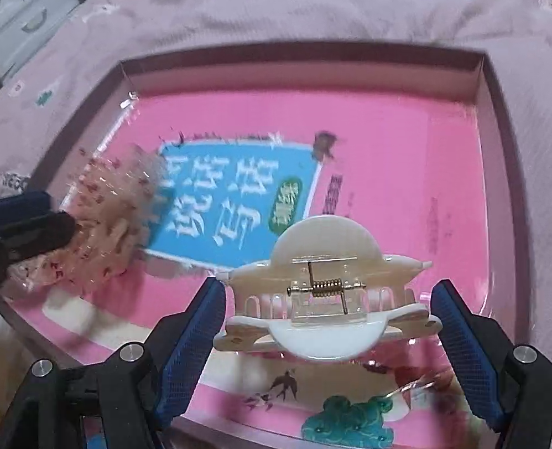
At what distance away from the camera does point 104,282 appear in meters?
0.188

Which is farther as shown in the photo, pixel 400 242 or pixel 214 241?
pixel 214 241

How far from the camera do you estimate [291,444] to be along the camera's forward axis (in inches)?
4.84

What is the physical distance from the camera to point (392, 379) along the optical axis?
128mm

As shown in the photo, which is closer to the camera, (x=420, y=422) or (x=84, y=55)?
(x=420, y=422)

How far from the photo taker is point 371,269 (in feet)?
0.297

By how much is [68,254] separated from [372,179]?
0.179 m

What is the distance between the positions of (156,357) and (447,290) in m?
0.088

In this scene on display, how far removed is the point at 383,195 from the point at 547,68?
180 mm

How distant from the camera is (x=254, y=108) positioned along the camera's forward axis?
23.2 cm

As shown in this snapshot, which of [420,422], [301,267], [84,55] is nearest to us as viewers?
[301,267]

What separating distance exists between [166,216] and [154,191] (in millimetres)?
20

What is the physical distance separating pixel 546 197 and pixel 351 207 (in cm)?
10.9

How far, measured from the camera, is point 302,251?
94 mm

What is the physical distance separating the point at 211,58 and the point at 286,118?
0.084 metres

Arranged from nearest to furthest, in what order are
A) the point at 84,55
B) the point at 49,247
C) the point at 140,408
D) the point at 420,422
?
the point at 140,408 → the point at 420,422 → the point at 49,247 → the point at 84,55

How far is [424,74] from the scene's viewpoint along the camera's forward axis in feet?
0.627

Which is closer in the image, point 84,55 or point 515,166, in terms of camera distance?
point 515,166

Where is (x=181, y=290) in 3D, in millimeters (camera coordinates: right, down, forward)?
(-50, 35, 173)

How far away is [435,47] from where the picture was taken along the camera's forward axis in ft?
0.577

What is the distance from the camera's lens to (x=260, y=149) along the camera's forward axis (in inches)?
8.13

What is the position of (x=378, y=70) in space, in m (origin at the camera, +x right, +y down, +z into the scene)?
(0.066, -0.102, 0.202)

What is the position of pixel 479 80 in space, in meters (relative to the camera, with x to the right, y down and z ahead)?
(0.128, -0.092, 0.174)
